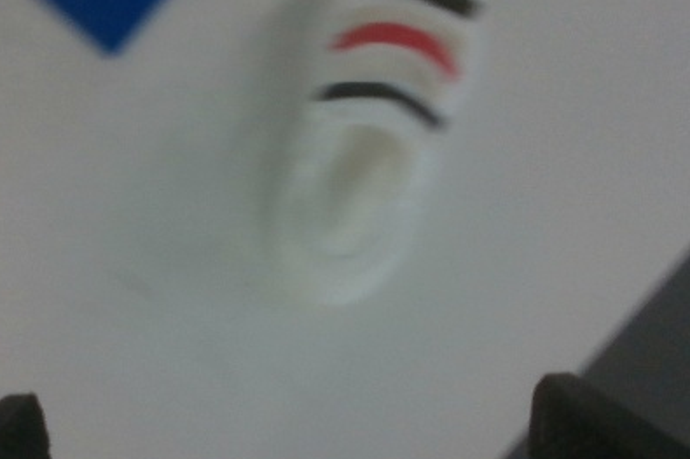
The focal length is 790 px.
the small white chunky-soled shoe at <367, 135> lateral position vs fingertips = right by 2.6 cm
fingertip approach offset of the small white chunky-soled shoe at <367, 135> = 14.4 cm
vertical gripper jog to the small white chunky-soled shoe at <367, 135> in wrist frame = up by 1.0 cm
